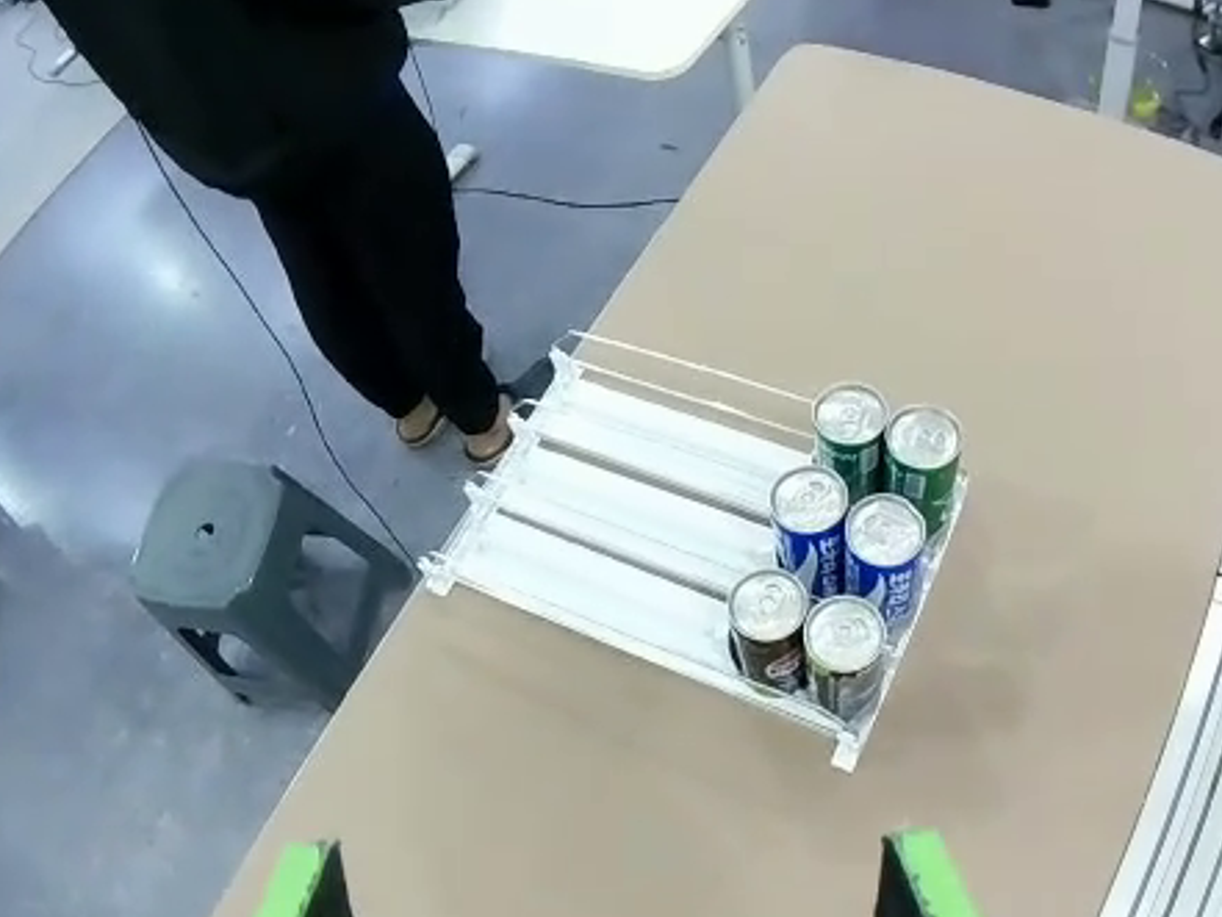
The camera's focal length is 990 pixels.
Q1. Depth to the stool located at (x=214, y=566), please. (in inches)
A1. About 58.0in

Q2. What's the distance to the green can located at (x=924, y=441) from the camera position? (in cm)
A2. About 64.0cm

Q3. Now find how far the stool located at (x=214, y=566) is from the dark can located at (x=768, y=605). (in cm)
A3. About 111.1cm

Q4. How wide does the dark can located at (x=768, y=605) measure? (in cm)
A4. About 4.4cm

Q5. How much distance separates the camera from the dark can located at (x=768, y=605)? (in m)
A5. About 0.632m

